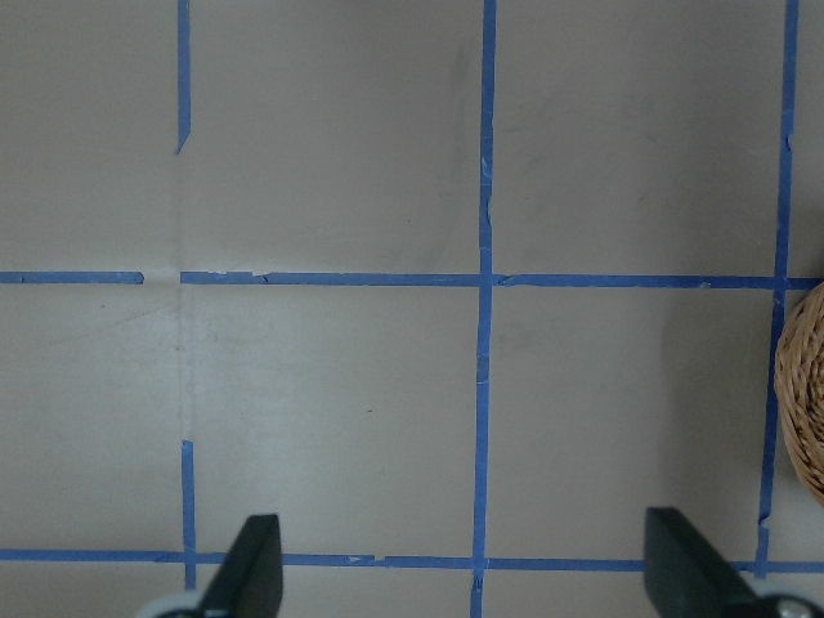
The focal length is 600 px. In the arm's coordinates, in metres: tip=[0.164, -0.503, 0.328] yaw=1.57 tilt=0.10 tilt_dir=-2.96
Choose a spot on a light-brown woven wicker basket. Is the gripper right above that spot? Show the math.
Light-brown woven wicker basket: at (800, 354)
Going straight down, the gripper lands at: (438, 373)
Offset right in the image ≈ 0.248 m
Offset up in the image ≈ 0.016 m
Image right, in the arm's axes = (cos(yaw), sin(yaw)) = (cos(1.57), sin(1.57)) = (0.001, 1.000)
Image up, in the arm's axes = (-sin(yaw), cos(yaw)) = (-1.000, 0.001)
Move = offset right · image right + offset up · image up = 0.248 · (0.001, 1.000) + 0.016 · (-1.000, 0.001) = (-0.016, 0.248) m
Goal = tip + move = (0.164, -0.503) + (-0.016, 0.248) = (0.148, -0.255) m
Distance to move = √((-0.016)² + 0.248²) = 0.249 m
Lined up (within 0.02 m)? 0.249 ≥ 0.02, so no
